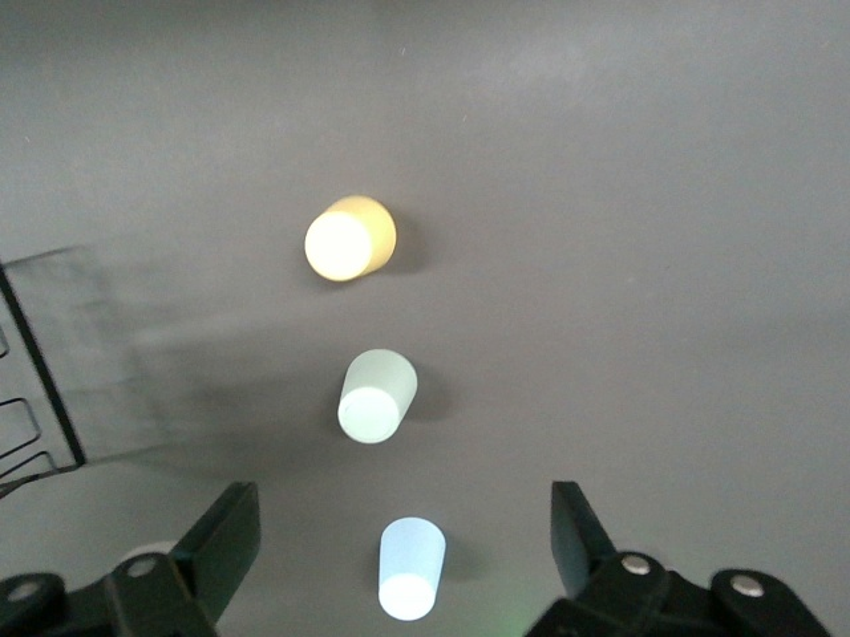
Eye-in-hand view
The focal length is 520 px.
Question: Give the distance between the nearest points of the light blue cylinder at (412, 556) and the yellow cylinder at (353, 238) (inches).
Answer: 11.8

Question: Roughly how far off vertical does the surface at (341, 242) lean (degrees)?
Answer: 88

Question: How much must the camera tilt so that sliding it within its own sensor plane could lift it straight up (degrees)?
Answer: 75

